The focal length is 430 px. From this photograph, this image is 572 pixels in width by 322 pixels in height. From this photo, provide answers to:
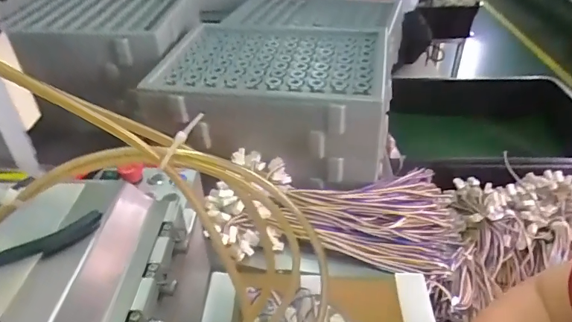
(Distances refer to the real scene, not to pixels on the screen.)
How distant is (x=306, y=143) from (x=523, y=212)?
1.725 feet

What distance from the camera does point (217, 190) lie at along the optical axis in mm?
684

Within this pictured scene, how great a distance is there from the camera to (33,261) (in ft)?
1.041

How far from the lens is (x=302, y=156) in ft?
2.321

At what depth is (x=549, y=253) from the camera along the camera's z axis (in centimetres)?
85.8

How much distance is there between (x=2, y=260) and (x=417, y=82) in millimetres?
1233

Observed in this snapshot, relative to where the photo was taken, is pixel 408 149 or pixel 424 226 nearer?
pixel 424 226

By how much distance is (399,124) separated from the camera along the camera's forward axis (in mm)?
1506

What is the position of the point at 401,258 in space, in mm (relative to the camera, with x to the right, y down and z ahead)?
(167, 140, 616)

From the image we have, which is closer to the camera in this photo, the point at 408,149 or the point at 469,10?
the point at 408,149

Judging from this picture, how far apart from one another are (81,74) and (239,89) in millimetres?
354

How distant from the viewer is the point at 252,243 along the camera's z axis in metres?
0.635

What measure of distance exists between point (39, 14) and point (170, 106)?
0.508m

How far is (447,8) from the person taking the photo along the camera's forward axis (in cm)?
196.7

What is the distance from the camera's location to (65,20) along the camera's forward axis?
96.5 cm

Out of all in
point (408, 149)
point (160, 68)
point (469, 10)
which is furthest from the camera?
point (469, 10)

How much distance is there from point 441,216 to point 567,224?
396 millimetres

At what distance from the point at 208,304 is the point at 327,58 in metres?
0.478

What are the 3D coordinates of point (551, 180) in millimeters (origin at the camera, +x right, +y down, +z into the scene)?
(594, 43, 958)

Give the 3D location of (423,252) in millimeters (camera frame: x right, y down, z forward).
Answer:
(200, 133, 624)

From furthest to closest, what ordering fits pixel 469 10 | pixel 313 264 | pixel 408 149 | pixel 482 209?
1. pixel 469 10
2. pixel 408 149
3. pixel 482 209
4. pixel 313 264

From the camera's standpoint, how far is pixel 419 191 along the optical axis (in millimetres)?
724
